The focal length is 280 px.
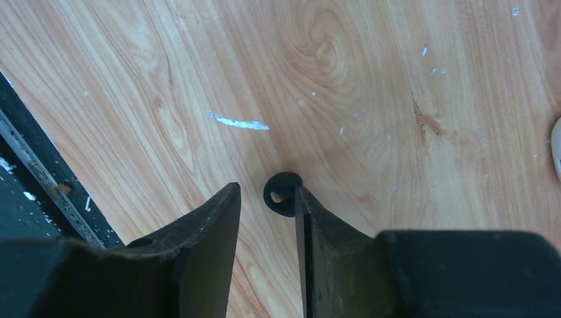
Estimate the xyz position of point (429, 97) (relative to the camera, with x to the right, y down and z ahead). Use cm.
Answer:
(7.7, -3.0, 14.3)

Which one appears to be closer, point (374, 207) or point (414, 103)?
point (414, 103)

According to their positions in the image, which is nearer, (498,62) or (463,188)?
(498,62)

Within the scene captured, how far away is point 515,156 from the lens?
0.15 m

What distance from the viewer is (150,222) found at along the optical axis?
18.4 centimetres

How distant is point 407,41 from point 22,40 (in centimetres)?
19.7

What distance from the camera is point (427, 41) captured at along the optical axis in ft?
0.44

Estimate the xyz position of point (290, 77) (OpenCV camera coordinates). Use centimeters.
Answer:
(0.7, -4.1, 14.5)

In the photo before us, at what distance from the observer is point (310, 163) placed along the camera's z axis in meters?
0.16

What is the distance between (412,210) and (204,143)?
0.13 metres

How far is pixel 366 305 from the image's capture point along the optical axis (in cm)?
4.6

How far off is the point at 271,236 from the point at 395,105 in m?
0.11

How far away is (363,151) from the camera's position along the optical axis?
15.6 centimetres

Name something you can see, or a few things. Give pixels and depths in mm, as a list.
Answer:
- rounded black earbud (283, 193): 166 mm

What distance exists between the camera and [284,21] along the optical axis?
0.14 metres

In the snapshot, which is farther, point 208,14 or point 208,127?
point 208,127

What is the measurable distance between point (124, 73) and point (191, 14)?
0.05m

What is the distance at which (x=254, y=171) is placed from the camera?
16.5 cm
